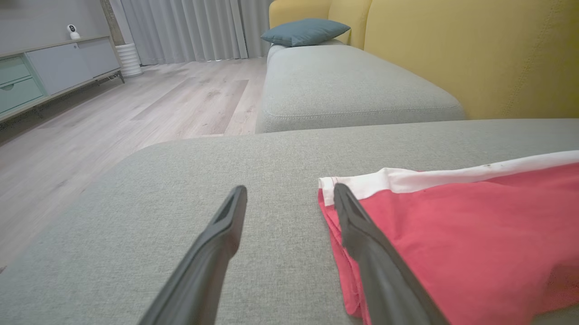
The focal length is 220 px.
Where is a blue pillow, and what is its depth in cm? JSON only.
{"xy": [303, 31], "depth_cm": 144.5}
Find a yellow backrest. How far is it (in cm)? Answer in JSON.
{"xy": [475, 54], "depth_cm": 56.8}
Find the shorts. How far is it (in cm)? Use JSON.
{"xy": [452, 235], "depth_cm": 16.0}
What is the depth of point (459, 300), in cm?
12.6
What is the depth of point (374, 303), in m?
0.065
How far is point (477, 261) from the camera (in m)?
0.137
